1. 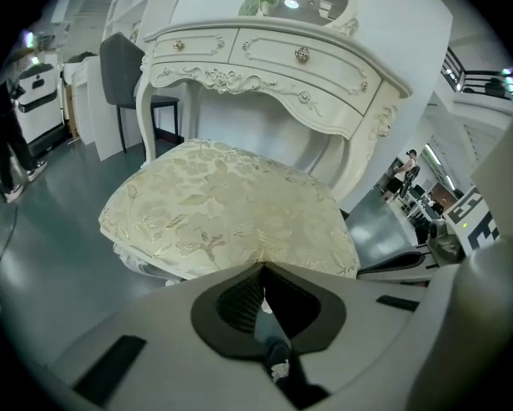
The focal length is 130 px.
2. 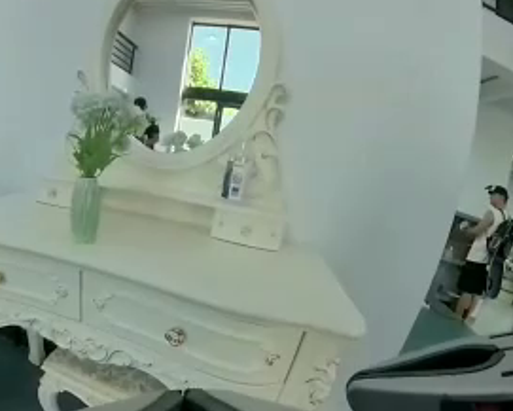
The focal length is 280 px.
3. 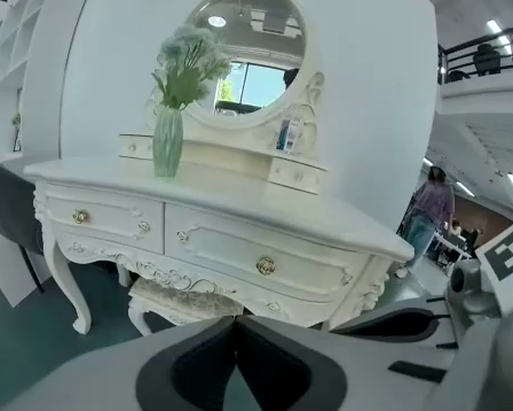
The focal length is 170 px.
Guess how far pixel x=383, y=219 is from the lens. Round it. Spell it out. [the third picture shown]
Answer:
seventy-six centimetres
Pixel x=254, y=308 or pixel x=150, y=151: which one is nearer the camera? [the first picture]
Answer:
pixel x=254, y=308
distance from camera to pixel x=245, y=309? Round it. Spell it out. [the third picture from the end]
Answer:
seven centimetres
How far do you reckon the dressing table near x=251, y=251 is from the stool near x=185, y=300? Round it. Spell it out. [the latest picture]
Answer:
thirty-one centimetres
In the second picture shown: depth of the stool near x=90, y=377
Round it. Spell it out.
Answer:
fifty-three centimetres
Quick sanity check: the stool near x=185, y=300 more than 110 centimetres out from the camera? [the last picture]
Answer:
nope
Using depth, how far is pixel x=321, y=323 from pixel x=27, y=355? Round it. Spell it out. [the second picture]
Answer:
one hundred thirty centimetres
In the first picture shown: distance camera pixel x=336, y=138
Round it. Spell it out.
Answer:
fifty-two centimetres
